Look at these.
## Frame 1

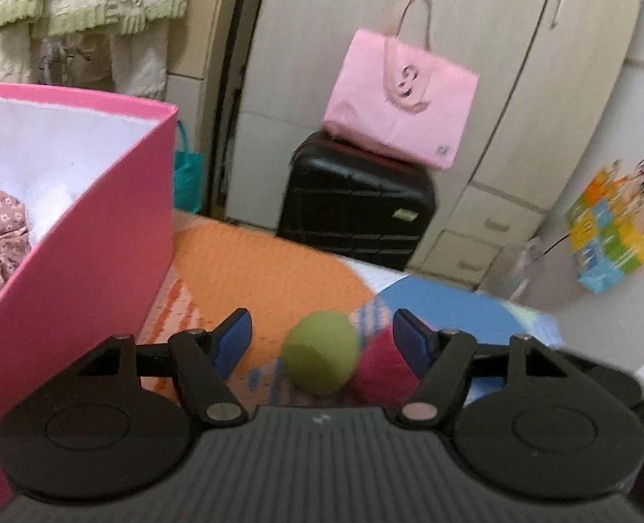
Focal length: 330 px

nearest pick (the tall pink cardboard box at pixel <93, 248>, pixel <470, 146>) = The tall pink cardboard box at pixel <93, 248>
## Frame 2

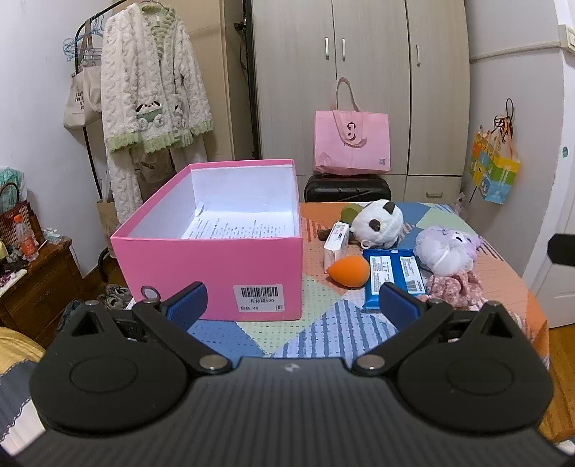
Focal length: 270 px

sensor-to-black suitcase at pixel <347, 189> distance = 1046 mm
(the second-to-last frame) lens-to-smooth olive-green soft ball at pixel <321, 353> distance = 159 mm
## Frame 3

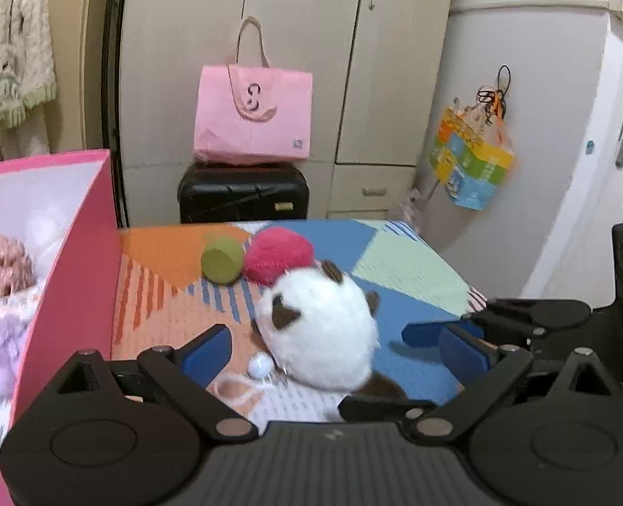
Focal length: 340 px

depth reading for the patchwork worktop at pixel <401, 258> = 380 mm
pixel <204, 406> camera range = 70 mm
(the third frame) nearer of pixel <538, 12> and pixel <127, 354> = Pixel <127, 354>
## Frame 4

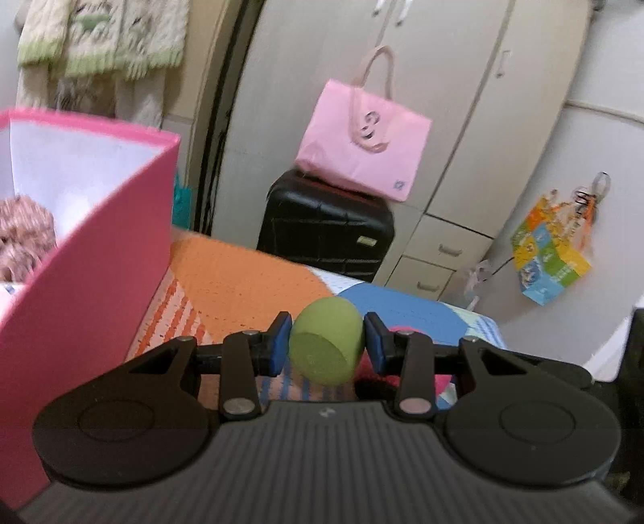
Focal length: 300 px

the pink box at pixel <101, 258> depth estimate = 104 mm
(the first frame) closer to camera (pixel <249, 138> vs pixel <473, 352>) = Pixel <473, 352>
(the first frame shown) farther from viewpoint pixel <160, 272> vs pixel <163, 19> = Pixel <163, 19>
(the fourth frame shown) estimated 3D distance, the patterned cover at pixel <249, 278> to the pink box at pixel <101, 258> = 153 mm
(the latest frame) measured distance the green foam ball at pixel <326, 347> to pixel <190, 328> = 115 mm
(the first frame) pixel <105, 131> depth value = 147 mm
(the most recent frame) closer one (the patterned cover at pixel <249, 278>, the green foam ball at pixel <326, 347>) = The green foam ball
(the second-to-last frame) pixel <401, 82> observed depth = 1033 mm
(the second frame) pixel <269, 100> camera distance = 1096 mm
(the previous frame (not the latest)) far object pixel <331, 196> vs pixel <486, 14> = Pixel <331, 196>
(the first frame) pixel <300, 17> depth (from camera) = 654 mm
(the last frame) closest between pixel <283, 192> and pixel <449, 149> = Pixel <283, 192>
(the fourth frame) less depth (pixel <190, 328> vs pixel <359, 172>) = Pixel <190, 328>
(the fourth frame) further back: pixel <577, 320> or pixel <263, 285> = Pixel <577, 320>
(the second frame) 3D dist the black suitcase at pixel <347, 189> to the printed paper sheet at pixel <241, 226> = 658 mm
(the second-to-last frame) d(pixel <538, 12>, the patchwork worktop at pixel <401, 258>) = 840 mm
